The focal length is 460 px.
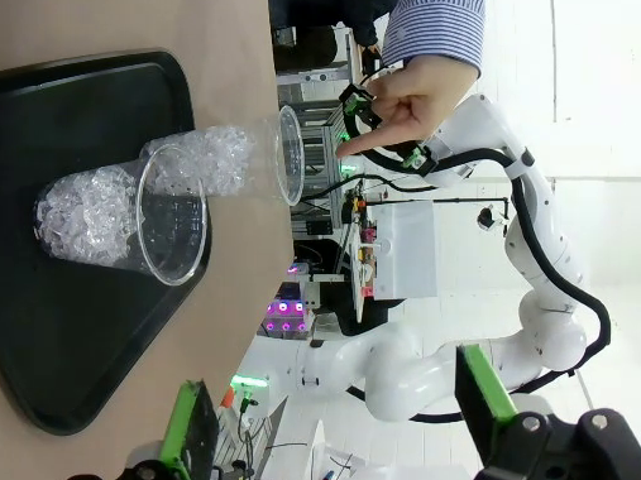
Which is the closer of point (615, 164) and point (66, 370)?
point (66, 370)

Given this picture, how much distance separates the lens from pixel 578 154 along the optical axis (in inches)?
141.12

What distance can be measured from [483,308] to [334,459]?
112.10 inches

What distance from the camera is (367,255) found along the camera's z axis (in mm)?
2815

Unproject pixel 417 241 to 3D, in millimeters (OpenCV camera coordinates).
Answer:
(581, 10, 2676)

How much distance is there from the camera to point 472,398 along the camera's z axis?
0.118 meters

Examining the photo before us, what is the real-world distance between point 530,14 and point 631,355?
289.3 centimetres

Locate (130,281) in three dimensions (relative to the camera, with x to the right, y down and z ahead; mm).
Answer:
(-181, 38, 409)

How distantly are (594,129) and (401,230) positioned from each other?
2245 millimetres

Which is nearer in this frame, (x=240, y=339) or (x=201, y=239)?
(x=201, y=239)

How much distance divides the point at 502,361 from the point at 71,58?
2.575 feet

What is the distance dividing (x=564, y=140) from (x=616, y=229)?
3.372 ft

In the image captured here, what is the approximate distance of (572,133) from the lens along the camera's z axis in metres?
3.516

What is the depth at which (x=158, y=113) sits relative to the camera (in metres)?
0.449

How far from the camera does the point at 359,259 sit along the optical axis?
2790 mm

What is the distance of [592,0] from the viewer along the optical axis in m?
2.964

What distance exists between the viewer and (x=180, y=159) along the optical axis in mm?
296

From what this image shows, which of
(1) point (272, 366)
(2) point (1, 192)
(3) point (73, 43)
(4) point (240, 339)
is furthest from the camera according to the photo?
(1) point (272, 366)

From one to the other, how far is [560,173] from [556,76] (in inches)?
34.87

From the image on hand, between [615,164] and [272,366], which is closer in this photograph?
[272,366]

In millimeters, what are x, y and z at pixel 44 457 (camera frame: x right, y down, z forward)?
(-213, 165, 277)

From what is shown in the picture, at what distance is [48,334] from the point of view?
298 mm

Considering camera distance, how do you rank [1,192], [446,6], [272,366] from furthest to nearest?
[272,366] → [446,6] → [1,192]
